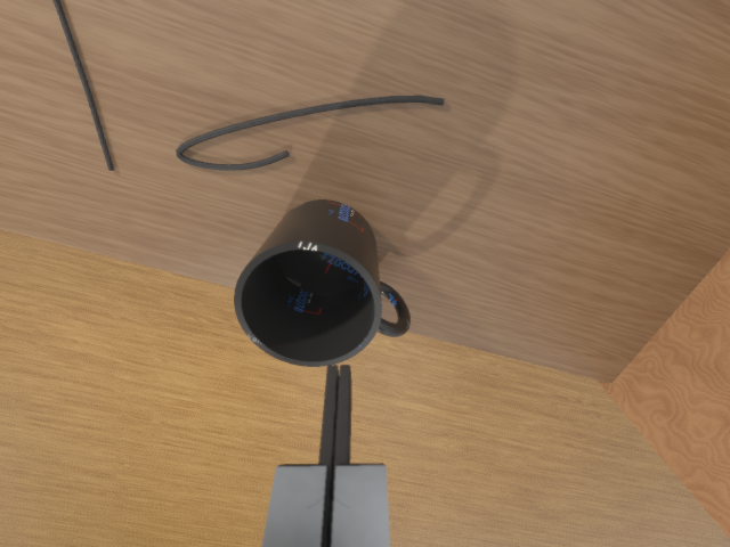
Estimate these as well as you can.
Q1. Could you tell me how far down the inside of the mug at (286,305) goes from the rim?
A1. About 8.6 cm

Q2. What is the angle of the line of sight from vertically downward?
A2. About 27°

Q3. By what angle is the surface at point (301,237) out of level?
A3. About 89°

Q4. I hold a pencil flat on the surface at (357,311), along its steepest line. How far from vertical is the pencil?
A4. About 0°

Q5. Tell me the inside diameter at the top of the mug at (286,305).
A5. About 8.1 cm

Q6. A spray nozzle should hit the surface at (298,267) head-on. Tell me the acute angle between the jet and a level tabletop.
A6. About 90°

